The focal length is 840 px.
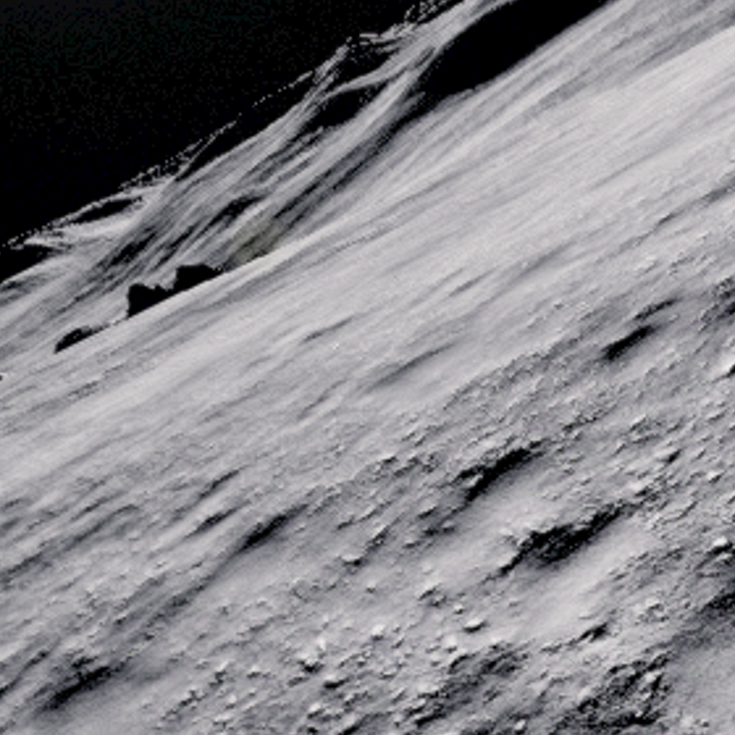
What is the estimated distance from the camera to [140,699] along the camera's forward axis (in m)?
5.40

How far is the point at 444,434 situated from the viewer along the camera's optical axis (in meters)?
6.23

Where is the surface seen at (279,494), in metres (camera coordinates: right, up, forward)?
(-0.77, -1.12, 7.16)

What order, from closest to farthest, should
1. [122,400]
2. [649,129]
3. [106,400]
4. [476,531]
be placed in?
[476,531]
[649,129]
[122,400]
[106,400]

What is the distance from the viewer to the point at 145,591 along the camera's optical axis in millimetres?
7017

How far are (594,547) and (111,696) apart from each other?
11.8ft

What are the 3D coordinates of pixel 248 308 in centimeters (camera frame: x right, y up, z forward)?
(-287, 134, 1982)

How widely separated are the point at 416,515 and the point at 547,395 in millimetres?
1257

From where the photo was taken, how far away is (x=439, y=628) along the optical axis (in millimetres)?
4218

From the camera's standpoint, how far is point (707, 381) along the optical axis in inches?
188

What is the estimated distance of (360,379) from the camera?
8.92 meters

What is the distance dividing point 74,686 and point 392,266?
31.1ft

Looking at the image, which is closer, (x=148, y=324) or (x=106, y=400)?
(x=106, y=400)

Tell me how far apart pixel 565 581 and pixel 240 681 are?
2.10m

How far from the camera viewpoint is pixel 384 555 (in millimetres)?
5191

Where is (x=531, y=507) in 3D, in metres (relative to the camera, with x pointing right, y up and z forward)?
(0.90, -0.80, 4.70)

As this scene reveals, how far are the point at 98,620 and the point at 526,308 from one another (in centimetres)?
469

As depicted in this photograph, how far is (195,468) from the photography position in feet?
32.0

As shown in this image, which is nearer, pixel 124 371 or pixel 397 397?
pixel 397 397

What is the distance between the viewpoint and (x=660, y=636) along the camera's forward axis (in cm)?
329

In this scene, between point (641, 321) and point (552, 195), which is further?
point (552, 195)

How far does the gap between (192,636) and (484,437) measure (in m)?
2.47

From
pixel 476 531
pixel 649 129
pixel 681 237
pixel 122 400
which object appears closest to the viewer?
pixel 476 531
